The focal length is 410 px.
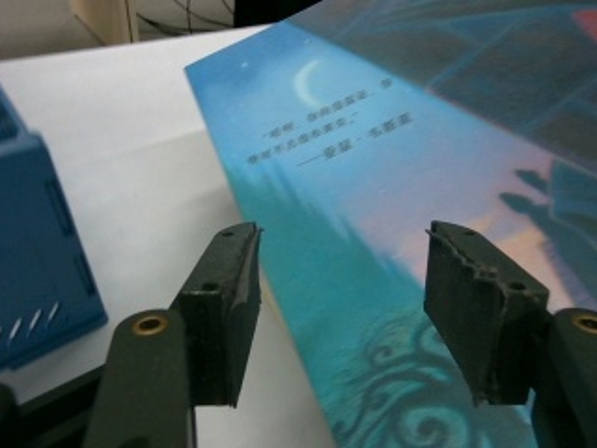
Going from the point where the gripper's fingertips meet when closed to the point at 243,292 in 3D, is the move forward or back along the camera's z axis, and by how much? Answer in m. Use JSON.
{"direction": "back", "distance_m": 0.032}

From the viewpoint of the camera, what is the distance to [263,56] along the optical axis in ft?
0.589

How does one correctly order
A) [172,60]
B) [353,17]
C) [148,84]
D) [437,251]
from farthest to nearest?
[172,60] → [148,84] → [353,17] → [437,251]

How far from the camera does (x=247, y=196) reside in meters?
0.167

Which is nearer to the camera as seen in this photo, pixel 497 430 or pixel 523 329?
pixel 523 329

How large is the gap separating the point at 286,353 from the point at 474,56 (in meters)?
0.150

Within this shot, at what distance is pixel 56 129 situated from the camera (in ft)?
0.853

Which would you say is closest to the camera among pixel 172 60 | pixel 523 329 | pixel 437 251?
pixel 523 329

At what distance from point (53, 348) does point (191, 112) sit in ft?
0.611

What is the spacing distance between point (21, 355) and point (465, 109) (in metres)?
0.200

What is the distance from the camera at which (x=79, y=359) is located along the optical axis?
16.6 cm

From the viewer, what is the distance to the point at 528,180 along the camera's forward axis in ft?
0.506

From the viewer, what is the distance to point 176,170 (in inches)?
9.88

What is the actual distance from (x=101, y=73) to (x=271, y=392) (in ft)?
0.900

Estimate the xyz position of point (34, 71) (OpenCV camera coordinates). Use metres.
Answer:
(-0.193, -0.112, 0.300)

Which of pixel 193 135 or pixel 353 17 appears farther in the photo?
pixel 193 135

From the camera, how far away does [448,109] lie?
16.4cm

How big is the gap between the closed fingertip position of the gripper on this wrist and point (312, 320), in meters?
0.052

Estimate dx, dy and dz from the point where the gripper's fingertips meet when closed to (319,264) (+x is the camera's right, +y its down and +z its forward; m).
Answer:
(-0.004, 0.008, 0.048)

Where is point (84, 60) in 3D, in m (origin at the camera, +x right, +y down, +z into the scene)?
(-0.169, -0.129, 0.323)

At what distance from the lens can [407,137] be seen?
166mm

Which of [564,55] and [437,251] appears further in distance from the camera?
[564,55]

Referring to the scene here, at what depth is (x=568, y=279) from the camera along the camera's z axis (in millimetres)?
146

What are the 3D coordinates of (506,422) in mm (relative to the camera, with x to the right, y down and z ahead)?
(71, 68, 135)

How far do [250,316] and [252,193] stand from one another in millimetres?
85

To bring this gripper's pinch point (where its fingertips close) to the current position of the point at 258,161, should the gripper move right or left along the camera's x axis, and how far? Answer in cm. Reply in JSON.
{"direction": "left", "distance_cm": 3.0}

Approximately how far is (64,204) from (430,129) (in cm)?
13.6
